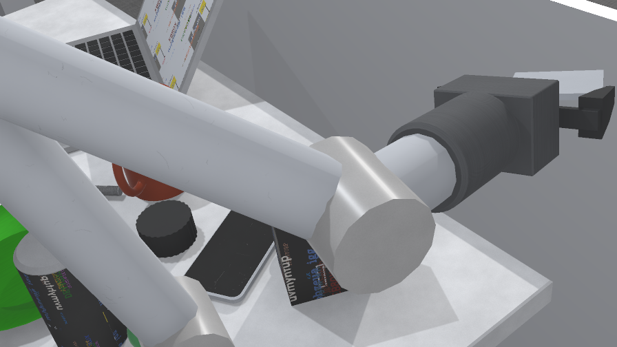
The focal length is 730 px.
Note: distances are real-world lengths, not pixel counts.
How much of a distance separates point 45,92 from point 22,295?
451mm

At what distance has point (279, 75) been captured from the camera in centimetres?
132.5

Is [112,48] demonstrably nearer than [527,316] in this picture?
No

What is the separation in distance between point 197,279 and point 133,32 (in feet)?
1.91

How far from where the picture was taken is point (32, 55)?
0.34 meters

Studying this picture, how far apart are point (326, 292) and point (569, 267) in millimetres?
401

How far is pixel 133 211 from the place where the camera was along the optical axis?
82.3cm

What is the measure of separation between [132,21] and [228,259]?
0.64 meters

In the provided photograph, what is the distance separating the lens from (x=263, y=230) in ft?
2.48

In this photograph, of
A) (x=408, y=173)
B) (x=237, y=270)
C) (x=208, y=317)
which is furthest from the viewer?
(x=237, y=270)

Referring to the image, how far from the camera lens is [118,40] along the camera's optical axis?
3.752 ft

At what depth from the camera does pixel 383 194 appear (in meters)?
0.36

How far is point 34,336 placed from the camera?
2.276ft

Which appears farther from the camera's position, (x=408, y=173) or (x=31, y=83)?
(x=408, y=173)

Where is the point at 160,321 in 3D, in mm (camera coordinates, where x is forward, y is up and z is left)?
(496, -100, 100)

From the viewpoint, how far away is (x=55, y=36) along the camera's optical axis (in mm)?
1219

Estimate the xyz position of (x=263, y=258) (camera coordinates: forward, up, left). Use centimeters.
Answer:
(72.5, -8.4, 4.5)
